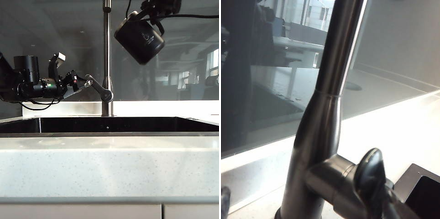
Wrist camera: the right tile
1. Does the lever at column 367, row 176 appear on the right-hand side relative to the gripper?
Yes
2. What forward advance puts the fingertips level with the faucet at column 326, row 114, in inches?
3.2
